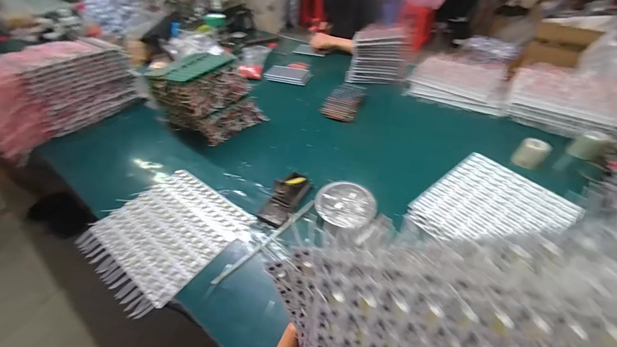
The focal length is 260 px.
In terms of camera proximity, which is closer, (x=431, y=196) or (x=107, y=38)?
(x=431, y=196)

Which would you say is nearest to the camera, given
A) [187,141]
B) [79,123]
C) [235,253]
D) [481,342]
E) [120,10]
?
[481,342]

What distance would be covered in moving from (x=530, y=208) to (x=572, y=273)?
1.603 ft

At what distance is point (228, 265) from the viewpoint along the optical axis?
0.524 meters

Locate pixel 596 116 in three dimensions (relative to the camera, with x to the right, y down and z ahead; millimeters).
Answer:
(845, -167, 763)

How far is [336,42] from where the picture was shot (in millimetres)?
1187

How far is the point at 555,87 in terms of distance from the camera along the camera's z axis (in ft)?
2.790

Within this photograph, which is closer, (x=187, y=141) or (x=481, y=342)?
(x=481, y=342)

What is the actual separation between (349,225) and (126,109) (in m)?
1.032

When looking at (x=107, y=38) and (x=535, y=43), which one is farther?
(x=535, y=43)

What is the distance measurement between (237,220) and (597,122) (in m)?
1.047

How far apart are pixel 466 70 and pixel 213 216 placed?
1.082m

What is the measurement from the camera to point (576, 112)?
0.786m

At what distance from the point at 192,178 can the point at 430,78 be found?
93.4cm

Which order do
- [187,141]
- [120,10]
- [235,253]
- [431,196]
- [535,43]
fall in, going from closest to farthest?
[235,253] < [431,196] < [187,141] < [120,10] < [535,43]

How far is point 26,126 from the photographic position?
0.819 m

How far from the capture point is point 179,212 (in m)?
0.622

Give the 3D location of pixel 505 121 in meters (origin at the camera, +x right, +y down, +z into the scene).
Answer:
(0.627, -0.167, 0.829)

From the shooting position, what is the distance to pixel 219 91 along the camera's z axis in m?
0.746

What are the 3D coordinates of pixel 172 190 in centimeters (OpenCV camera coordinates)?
(-34.9, 4.4, 66.9)

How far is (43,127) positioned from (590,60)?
2896mm

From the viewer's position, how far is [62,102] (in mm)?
882

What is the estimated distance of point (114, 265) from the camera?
0.541 meters
